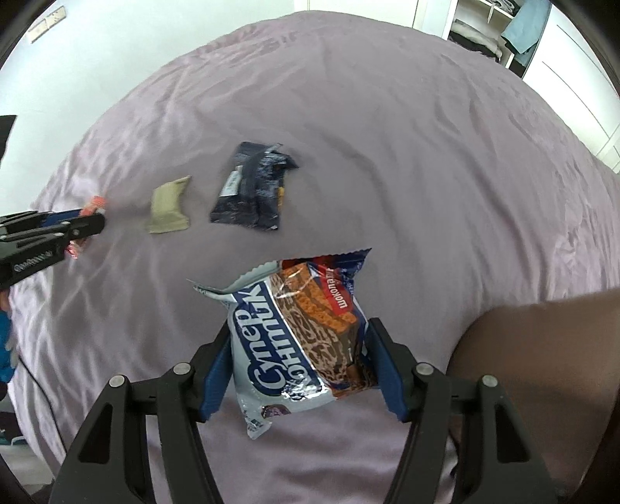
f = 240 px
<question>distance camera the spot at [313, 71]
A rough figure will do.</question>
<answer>The depth is 26 cm.</answer>
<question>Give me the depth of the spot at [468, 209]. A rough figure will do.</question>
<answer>It's about 18 cm away.</answer>
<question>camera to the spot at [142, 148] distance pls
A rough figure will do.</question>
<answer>It's about 21 cm away.</answer>
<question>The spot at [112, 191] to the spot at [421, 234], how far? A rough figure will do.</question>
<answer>About 31 cm.</answer>
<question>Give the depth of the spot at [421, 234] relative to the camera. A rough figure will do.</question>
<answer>It's roughly 17 cm from the lens.</answer>
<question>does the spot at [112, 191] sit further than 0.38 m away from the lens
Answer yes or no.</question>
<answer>No</answer>
